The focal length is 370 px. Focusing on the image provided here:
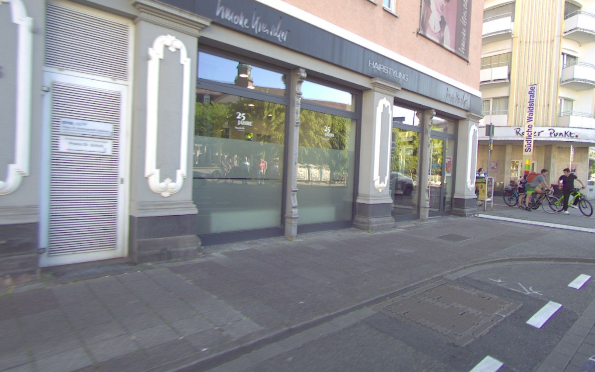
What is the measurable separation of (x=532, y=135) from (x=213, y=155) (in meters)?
19.7

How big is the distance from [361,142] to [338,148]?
531mm

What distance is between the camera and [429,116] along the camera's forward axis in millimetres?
10004

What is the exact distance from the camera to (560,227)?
32.2ft

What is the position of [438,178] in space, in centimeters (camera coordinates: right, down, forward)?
(422, -20, 1081)

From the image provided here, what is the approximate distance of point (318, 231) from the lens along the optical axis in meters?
7.22

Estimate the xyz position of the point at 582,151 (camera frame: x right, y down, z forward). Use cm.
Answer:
(1965, -226, 2467)

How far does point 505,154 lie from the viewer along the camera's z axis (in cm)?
2607

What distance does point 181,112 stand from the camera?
13.3 meters

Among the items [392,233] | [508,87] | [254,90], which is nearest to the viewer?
[254,90]

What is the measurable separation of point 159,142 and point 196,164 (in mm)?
20841

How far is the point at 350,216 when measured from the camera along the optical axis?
8299 mm

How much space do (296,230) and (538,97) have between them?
1889cm

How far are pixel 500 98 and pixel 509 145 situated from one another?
3472 mm

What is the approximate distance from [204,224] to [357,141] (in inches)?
157

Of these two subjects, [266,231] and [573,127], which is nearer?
[266,231]

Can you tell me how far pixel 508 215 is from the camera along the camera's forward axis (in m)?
11.8

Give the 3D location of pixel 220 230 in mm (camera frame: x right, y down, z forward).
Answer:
(-1263, 701, 6070)

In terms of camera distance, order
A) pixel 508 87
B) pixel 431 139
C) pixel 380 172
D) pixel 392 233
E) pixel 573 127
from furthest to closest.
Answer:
1. pixel 508 87
2. pixel 573 127
3. pixel 431 139
4. pixel 380 172
5. pixel 392 233

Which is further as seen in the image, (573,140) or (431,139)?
(573,140)

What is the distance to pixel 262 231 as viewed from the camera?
21.2 ft

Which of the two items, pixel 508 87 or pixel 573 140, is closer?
pixel 573 140

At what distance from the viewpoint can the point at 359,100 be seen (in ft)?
26.6
